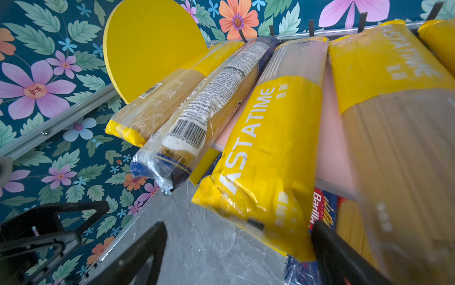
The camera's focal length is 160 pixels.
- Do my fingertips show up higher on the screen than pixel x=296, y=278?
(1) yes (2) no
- 1
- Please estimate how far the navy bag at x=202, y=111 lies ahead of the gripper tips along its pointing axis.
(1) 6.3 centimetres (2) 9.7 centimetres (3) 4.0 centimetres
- 2
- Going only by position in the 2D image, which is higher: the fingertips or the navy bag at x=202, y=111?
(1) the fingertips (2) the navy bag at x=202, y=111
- 2
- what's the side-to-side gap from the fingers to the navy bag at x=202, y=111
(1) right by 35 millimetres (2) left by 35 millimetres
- 2
